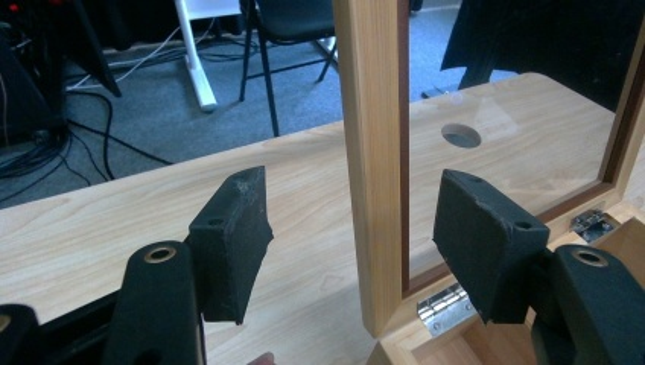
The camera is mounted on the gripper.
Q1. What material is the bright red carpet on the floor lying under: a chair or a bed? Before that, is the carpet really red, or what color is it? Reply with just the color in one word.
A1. Blue

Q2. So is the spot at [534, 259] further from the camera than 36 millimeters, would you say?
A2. Yes.

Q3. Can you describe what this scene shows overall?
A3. Two dark gripper fingers reach over a light wood-grain table, where a wooden box stands with its clear-paneled lid open. Behind the table are a carpeted floor, a dark chair, a white furniture leg and a tangle of black cables.

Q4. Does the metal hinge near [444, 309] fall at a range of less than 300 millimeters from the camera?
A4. Yes.

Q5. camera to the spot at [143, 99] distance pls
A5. 1437 millimeters or so.

